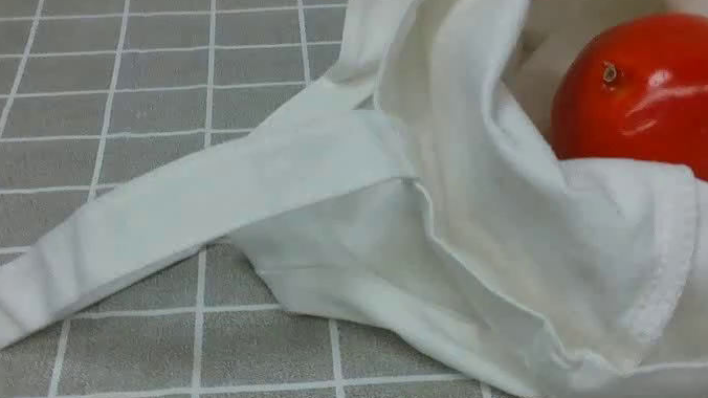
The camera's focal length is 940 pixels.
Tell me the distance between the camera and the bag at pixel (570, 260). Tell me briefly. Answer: Depth: 25.6 centimeters.
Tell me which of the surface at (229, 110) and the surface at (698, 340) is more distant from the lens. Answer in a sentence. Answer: The surface at (229, 110), it's more distant.
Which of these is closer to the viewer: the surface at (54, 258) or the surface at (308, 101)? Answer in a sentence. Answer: The surface at (54, 258) sits closer.
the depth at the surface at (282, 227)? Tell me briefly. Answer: 30.9 centimeters, roughly.
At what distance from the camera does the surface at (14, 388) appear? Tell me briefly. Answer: About 29.5 centimeters from the camera.
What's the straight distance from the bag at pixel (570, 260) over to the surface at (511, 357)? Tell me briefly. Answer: ~4.6 centimeters
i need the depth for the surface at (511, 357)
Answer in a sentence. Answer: It's about 28.8 centimeters away.
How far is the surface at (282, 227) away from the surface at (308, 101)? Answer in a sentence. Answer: That's roughly 9.2 centimeters.
